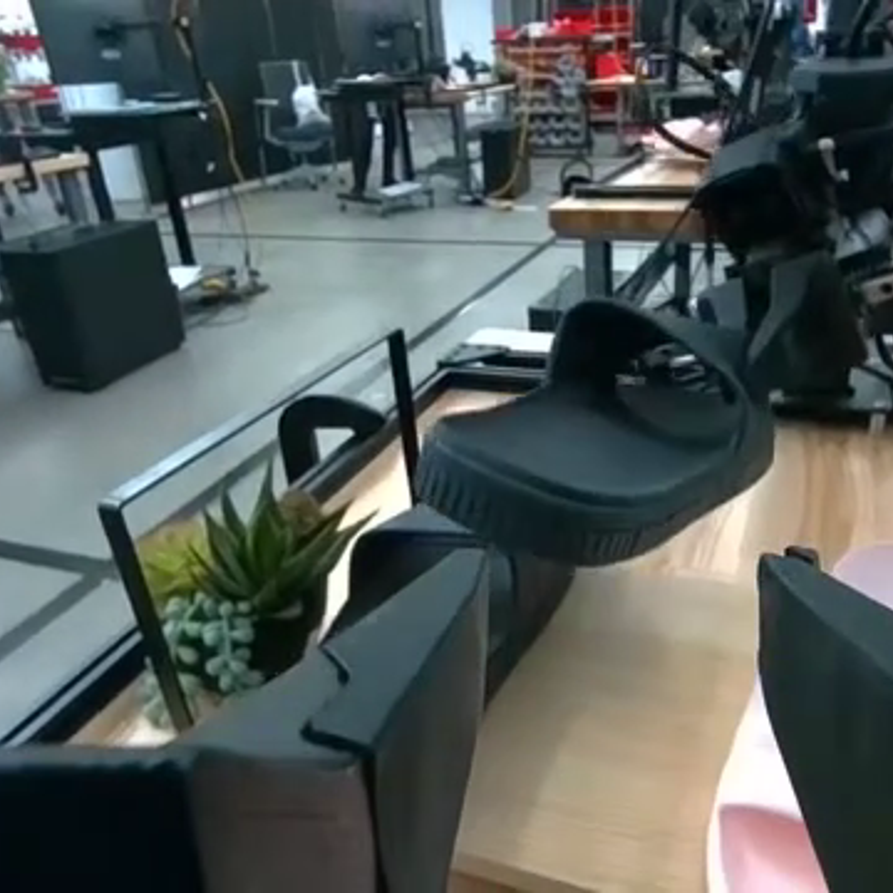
Tell me the distance between the camera and the small potted plant seen at (239, 569). I need it in centimeters. Digits only.

40.6

Is it a move to the right to line the TCP up with the small potted plant seen at (239, 569)? Reply YES or NO.

NO

